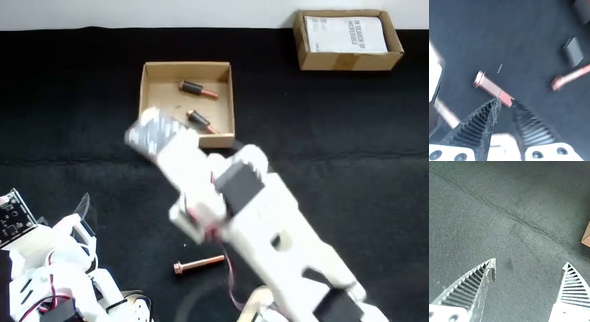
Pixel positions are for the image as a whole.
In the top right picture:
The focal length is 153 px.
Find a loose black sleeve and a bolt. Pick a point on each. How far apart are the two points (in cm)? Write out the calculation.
Loose black sleeve: at (572, 51), depth ≈ 24.9 cm
Bolt: at (492, 88), depth ≈ 26.6 cm
Offset in the image plane ≈ 14.6 cm
Depth offset = 26.6 − 24.9 = 1.7 cm
Distance = √(offset in the image plane² + depth offset²) = √(14.6² + 1.7²) = 14.7 cm
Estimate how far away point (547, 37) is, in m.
0.250
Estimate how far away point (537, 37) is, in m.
0.250
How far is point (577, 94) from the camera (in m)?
0.266
